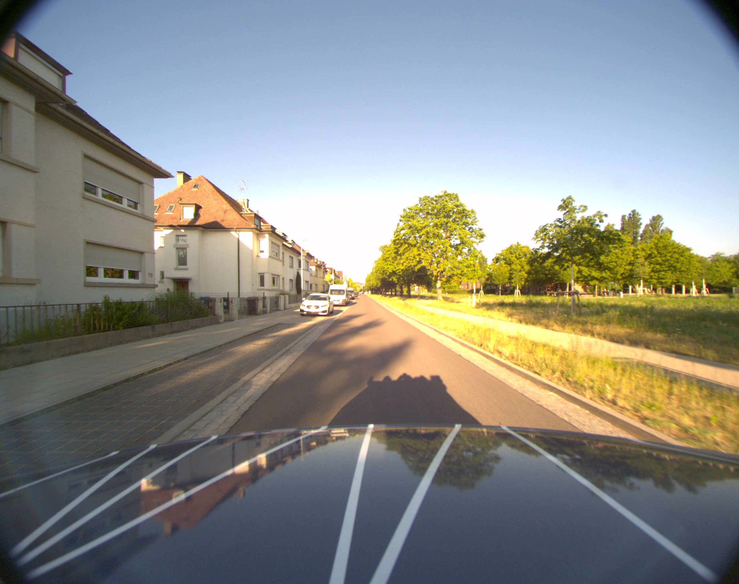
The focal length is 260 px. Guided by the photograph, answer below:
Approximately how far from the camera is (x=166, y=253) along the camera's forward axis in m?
21.5

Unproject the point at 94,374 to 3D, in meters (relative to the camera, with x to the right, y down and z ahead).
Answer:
(-5.39, 1.55, 5.05)

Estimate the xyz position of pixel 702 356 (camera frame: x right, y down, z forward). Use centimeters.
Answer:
(707, 131, 554)

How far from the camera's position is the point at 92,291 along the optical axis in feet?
30.2

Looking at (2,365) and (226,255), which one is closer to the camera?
(2,365)

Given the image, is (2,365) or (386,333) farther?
(386,333)

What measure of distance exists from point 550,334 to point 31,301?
616 inches

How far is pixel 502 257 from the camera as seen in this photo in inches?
2305

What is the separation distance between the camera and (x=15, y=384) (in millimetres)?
4476

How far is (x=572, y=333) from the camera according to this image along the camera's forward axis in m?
8.68

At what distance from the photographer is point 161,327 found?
346 inches

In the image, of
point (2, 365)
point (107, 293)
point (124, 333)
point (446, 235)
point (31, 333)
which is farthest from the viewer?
point (446, 235)

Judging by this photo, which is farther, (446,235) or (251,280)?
(446,235)

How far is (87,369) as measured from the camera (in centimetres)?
538

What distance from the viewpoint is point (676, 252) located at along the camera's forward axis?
36.7 meters

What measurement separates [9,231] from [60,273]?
82.4 inches

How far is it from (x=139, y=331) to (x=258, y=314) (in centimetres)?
855

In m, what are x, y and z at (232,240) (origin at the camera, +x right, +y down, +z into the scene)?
(-11.86, -4.65, 22.23)

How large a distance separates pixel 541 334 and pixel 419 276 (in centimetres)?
2945

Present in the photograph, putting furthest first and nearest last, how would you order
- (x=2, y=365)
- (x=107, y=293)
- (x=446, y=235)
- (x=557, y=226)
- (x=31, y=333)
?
(x=446, y=235) → (x=557, y=226) → (x=107, y=293) → (x=31, y=333) → (x=2, y=365)

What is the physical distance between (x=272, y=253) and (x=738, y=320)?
27565 millimetres

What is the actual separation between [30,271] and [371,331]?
1013 cm

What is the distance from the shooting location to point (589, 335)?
8.04 m
